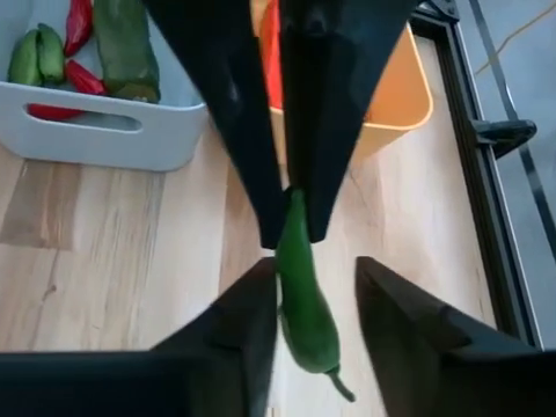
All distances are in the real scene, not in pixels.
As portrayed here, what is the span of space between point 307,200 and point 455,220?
0.927 ft

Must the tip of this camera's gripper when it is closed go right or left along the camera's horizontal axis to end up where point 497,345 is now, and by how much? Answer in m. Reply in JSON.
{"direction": "right", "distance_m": 0.023}

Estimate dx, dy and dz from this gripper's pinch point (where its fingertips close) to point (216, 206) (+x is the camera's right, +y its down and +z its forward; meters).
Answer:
(-0.056, -0.020, 0.159)

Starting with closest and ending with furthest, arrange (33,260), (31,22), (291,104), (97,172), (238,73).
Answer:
1. (238,73)
2. (291,104)
3. (33,260)
4. (97,172)
5. (31,22)

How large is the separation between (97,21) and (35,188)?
0.128 meters

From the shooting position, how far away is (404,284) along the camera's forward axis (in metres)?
0.084

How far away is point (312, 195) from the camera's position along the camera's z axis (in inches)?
3.53

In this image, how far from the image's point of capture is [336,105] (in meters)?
0.077

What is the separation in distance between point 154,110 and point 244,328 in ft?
0.525

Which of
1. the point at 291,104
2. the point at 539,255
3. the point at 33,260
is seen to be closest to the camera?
the point at 291,104

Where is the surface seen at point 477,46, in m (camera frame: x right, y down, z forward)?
(1.159, -0.936, 2.142)

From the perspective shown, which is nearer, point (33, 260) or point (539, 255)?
point (33, 260)

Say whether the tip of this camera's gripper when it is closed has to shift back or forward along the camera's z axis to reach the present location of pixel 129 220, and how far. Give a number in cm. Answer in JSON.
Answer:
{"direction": "forward", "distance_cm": 13.7}

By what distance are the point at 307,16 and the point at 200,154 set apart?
214mm

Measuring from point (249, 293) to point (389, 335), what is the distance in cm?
3.1

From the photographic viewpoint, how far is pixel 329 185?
0.292 feet

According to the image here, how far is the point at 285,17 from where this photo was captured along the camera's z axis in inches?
3.49

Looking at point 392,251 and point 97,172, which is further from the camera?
point 392,251

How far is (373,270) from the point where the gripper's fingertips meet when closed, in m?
0.020

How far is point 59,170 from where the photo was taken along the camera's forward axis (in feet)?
0.805

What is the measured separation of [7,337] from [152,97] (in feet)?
0.570

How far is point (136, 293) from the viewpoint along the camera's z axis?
0.751ft

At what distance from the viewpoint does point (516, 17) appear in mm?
2417

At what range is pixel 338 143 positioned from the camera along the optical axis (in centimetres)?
8.3

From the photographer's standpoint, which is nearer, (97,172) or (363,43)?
(363,43)

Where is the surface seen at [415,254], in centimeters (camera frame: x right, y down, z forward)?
(11.2, 3.7, 30.3)

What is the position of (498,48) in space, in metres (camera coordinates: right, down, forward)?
(1.317, -0.957, 2.201)
